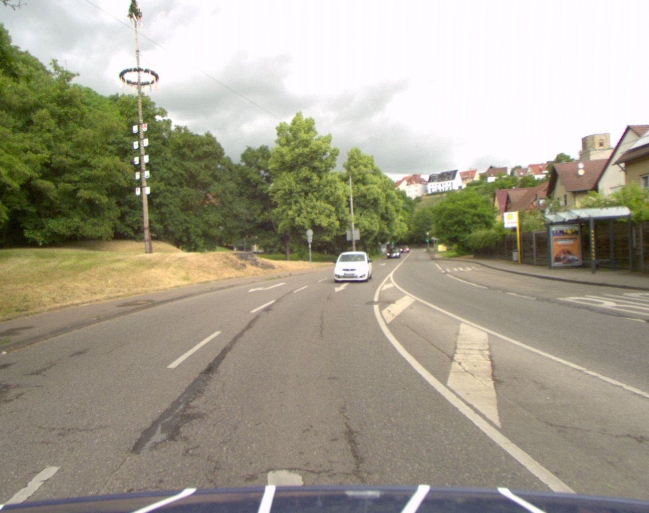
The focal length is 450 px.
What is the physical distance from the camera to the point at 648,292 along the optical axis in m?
14.2

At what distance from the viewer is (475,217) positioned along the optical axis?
163 feet

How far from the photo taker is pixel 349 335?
9.20 meters

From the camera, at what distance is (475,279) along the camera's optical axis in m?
23.2

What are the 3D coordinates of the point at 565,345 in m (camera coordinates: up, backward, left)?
(-1.49, -8.13, -3.94)

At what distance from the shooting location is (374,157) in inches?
2811

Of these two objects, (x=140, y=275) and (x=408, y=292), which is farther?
(x=140, y=275)

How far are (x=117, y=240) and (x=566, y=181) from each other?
47.0 meters

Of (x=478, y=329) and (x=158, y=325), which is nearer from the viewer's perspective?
(x=478, y=329)

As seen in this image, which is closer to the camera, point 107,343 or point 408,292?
point 107,343

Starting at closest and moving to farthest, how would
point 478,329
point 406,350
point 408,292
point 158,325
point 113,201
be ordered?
point 406,350
point 478,329
point 158,325
point 408,292
point 113,201

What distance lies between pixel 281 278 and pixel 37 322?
55.6ft

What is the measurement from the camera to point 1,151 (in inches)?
833

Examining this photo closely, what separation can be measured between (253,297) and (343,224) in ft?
100

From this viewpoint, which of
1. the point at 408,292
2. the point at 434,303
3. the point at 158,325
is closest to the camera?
the point at 158,325

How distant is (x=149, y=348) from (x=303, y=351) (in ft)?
9.49

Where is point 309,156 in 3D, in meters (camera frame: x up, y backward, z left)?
(9.65, -44.14, 1.84)

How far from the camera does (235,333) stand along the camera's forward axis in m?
9.37

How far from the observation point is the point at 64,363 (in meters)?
6.89

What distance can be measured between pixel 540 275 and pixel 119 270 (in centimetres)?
1989

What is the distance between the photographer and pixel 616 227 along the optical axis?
21.6m

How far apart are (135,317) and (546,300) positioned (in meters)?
12.0

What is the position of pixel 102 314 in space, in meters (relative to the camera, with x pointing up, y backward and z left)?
(-1.59, -11.74, 6.12)
